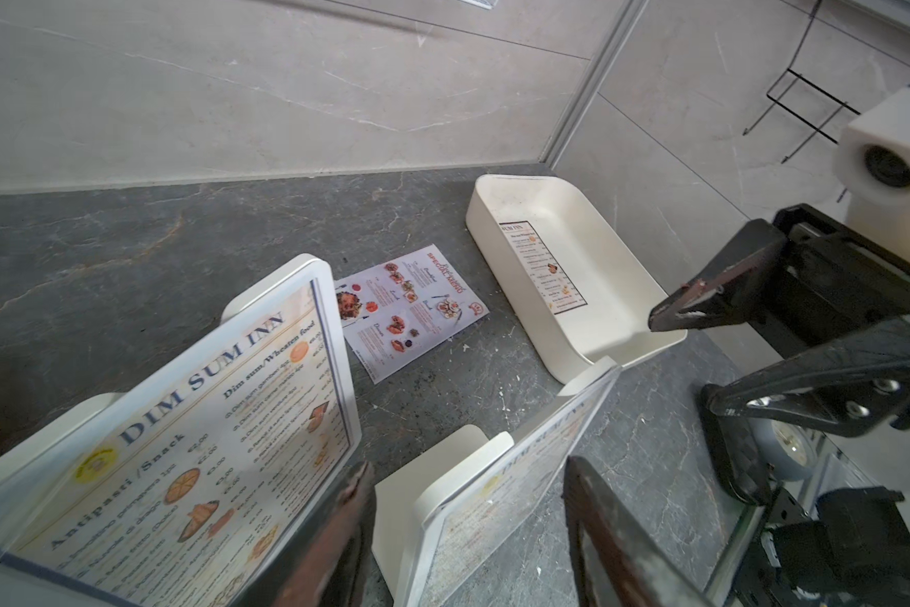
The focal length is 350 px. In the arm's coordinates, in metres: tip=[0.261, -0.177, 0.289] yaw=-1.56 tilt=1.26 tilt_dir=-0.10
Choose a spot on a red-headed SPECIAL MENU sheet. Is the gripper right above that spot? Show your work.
Red-headed SPECIAL MENU sheet: at (408, 307)
Spot straight below the gripper: (408, 542)
Gap right in the picture ≈ 0.004 m
Gap up in the picture ≈ 0.277 m
Picture right, in the arm's axes = (cos(yaw), sin(yaw)) = (cos(-1.56), sin(-1.56)) = (0.011, -1.000)
Picture up, in the arm's axes = (-sin(yaw), cos(yaw)) = (1.000, 0.011)
Move = gap right × picture right + gap up × picture up = 0.004 × (0.011, -1.000) + 0.277 × (1.000, 0.011) = (0.277, -0.001) m
Goal = tip + move = (0.261, -0.177) + (0.277, -0.001) = (0.538, -0.178) m
Distance to move = √(0.277² + (-0.001)²) = 0.277 m
Lined up (within 0.02 m)? 0.277 ≥ 0.02, so no
